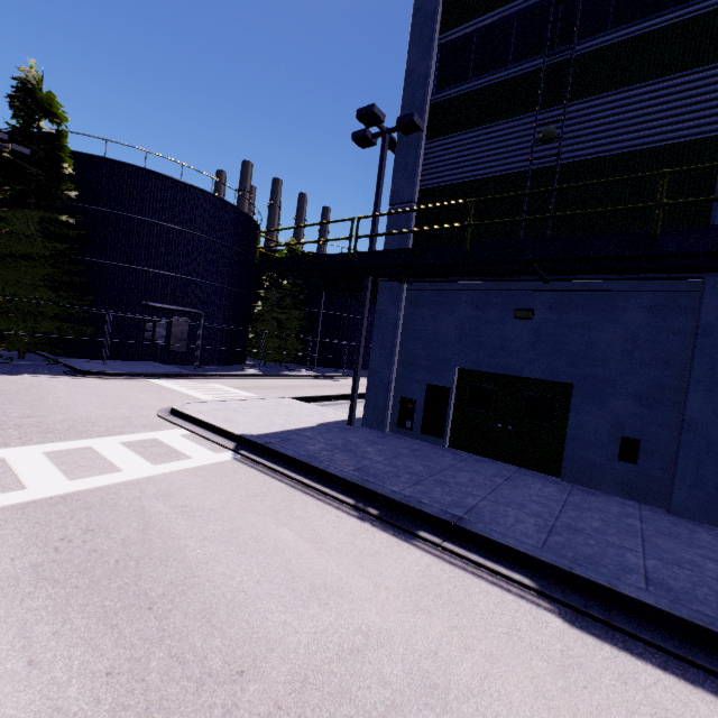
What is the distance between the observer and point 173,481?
6758 millimetres

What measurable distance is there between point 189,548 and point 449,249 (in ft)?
23.1

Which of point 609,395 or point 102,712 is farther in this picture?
point 609,395

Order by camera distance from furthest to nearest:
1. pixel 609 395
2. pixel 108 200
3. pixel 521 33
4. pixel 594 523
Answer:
pixel 108 200
pixel 521 33
pixel 609 395
pixel 594 523

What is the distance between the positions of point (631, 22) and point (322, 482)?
41.4ft

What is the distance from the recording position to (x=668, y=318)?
25.5 ft

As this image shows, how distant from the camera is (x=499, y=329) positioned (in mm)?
9859

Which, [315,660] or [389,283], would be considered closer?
[315,660]

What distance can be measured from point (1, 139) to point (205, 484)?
19373mm

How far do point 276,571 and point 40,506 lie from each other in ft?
12.6

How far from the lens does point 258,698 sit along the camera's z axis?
2.94 m

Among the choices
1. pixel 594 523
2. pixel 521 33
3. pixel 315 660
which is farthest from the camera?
pixel 521 33

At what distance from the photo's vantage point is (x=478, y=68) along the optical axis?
1066 centimetres

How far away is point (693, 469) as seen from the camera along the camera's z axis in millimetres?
7270

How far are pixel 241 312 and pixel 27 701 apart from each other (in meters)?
28.9

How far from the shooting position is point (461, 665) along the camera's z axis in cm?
348

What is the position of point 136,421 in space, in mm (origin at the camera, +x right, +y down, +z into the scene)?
(-6484, 1813, 10453)

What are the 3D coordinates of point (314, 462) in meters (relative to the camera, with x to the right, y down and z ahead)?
(-0.97, 2.28, 7.89)

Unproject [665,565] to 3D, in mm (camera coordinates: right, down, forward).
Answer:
(4554, 3072, 5328)

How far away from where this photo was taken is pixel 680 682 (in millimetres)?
3598

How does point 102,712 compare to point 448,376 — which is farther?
point 448,376

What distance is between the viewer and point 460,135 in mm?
10781

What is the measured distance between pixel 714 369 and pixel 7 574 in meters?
11.6
